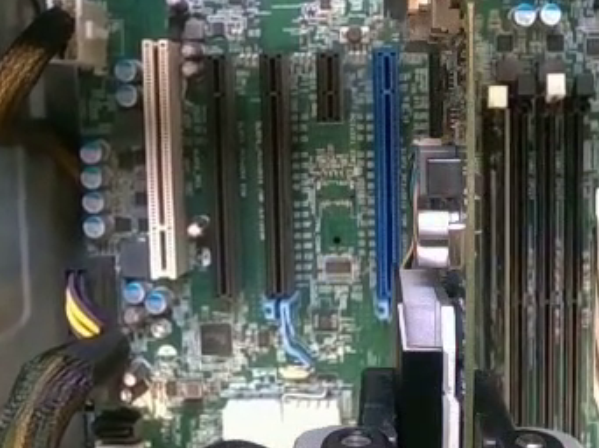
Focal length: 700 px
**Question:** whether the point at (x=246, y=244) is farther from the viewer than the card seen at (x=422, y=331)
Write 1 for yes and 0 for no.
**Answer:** 1

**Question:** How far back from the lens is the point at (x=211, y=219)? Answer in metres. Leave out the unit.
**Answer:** 0.262

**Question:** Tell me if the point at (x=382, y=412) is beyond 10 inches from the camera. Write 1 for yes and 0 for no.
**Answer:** 0

